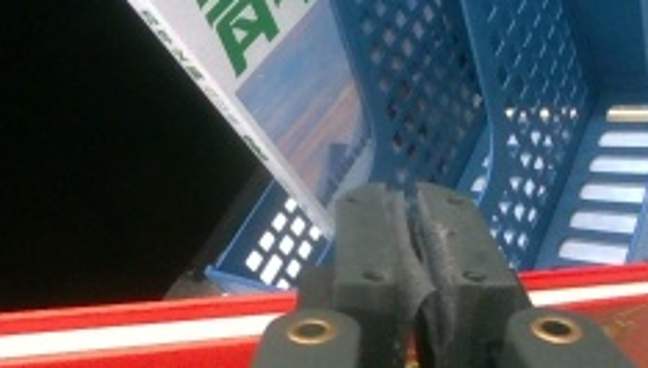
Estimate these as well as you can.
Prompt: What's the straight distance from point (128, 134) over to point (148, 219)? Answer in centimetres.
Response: They're about 17.7 centimetres apart.

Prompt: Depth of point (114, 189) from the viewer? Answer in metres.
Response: Roughly 1.160 metres.

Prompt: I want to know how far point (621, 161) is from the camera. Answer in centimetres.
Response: 39.2 centimetres, roughly.

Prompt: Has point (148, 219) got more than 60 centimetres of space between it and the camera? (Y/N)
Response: Y.

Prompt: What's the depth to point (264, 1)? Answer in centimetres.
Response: Approximately 31.9 centimetres.

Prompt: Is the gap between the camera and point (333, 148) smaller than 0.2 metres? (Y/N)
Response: N.

